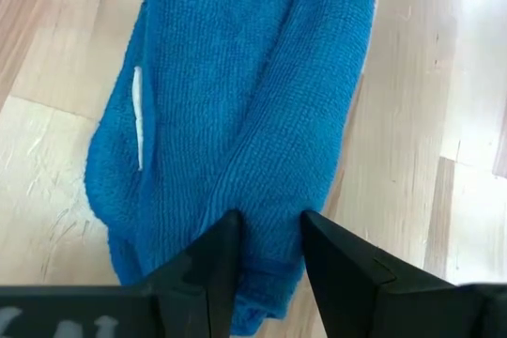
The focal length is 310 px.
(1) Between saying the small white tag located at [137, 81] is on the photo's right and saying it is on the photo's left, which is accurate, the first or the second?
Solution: the second
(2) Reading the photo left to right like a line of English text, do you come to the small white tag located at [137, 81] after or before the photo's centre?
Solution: before
